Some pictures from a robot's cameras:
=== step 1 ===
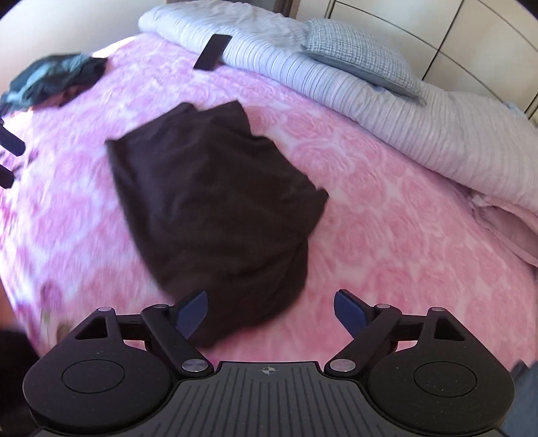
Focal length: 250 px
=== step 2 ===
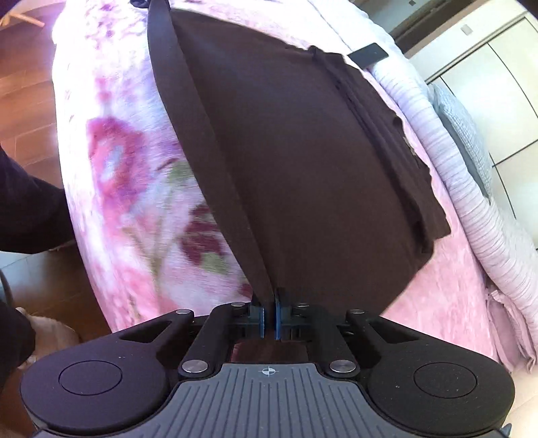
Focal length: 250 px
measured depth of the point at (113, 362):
5.2 cm
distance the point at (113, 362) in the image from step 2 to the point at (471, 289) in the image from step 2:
76.6 cm
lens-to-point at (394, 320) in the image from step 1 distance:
8.3 cm
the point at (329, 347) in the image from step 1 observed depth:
32.0 cm
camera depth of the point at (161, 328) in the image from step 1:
7.9 cm
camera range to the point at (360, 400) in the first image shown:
4.4 cm
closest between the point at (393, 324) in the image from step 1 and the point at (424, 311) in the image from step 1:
The point at (393, 324) in the image from step 1
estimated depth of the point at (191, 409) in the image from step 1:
4.2 cm
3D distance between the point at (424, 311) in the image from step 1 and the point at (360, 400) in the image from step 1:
43.7 cm
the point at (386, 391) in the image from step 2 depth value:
4.5 cm
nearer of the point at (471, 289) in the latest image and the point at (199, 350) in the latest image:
The point at (199, 350) in the latest image
